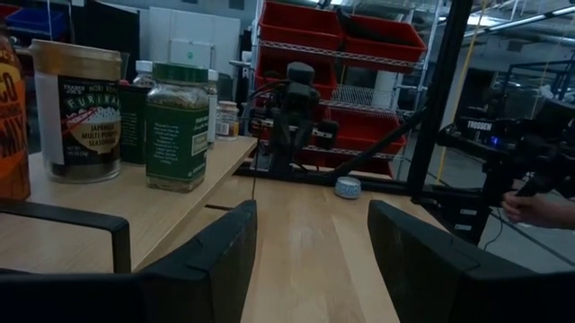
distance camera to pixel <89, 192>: 23.2 centimetres
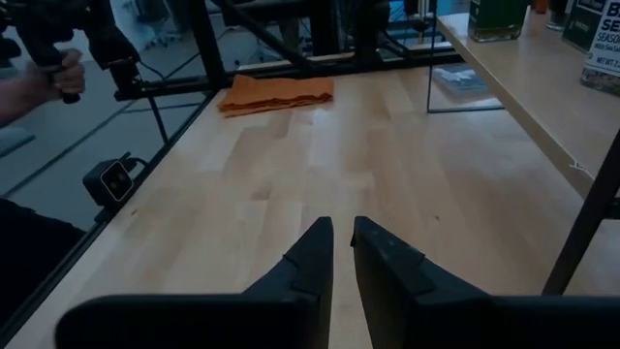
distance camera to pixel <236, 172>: 45.3 centimetres
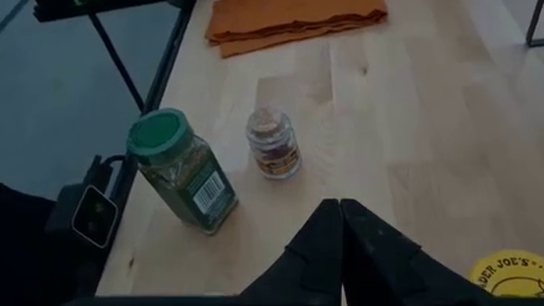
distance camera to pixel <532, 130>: 32.8 centimetres
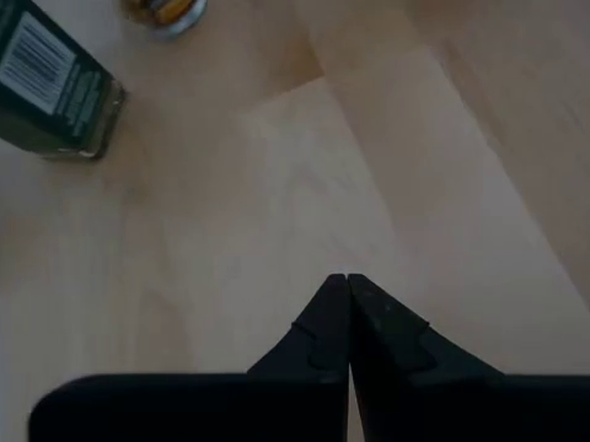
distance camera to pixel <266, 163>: 16.2 centimetres
